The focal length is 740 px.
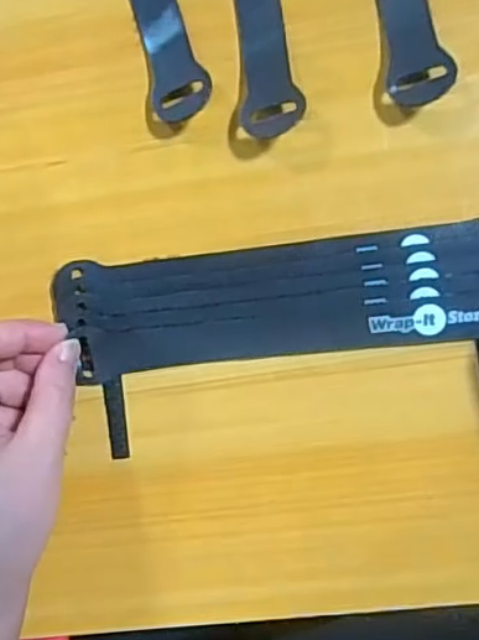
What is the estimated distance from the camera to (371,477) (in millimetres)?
327

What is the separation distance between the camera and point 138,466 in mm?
331

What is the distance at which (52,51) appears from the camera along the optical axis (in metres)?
0.343

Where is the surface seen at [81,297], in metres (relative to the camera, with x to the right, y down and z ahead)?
(-0.072, -0.010, 0.329)

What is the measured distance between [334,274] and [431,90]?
0.279ft

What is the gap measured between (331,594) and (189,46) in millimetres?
250

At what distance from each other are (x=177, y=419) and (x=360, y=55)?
0.179 meters

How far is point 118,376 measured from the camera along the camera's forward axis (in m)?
0.330

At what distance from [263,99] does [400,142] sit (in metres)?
0.062

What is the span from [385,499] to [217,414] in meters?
0.081

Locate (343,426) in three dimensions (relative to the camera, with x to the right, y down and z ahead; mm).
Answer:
(44, 47, 328)

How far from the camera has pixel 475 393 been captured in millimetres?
323

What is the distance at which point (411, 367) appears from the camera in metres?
0.326

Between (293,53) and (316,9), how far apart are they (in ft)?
0.073

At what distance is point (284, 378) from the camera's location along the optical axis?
1.080 feet

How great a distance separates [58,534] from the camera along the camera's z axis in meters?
0.325

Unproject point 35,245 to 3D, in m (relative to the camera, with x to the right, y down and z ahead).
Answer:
(-0.095, -0.034, 0.335)

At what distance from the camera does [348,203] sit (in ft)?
1.075
